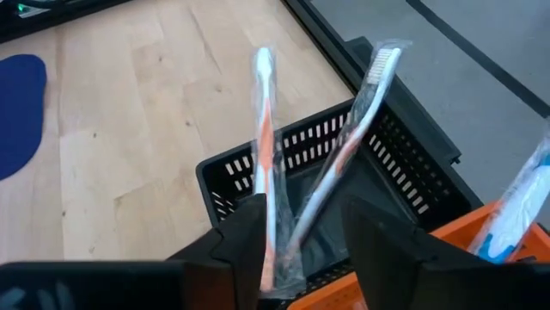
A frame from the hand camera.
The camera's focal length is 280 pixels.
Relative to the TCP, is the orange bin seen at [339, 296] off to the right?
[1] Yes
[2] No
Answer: [1]
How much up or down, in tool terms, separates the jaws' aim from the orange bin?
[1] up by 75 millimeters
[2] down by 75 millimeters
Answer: [2]
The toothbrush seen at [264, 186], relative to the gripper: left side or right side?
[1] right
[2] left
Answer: [2]
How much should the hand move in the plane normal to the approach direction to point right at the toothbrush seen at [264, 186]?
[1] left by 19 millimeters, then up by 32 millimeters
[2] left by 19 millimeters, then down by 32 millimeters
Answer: [2]
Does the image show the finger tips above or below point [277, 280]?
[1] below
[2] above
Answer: [2]
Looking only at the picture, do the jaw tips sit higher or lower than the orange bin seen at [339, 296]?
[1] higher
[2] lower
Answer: [1]
